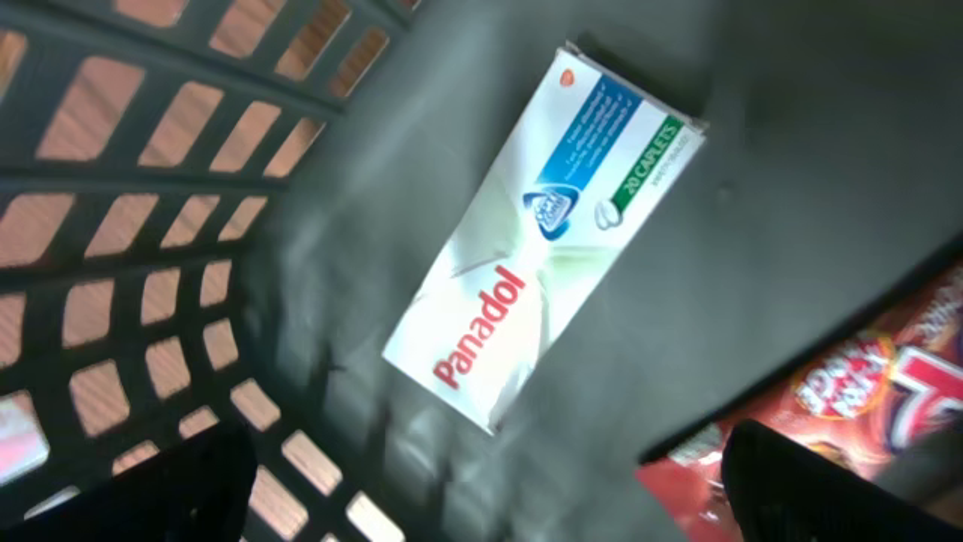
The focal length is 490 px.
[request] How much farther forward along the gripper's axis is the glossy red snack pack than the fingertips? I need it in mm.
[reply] It's 51 millimeters.
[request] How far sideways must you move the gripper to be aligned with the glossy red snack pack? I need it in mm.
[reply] Probably 125 millimeters to the right.
